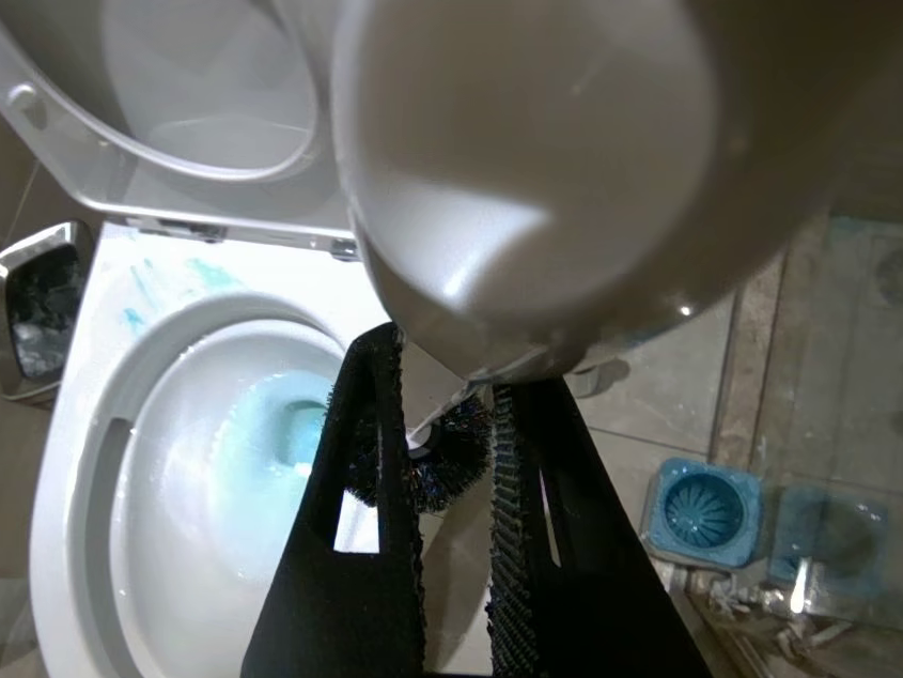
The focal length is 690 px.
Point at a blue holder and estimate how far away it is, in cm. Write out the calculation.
Location: (704, 504)
Edges: (695, 560), (716, 466)
Size in pixels = √((716 - 695)² + (560 - 466)²) = 96 px
Physical size ≈ 10.3 cm
Distance = focal length · physical size / size in pixels = 690 · 10.3 / 96 = 74.0 cm
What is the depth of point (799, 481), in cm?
85.0
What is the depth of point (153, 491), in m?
0.746
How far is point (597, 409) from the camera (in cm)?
95.7
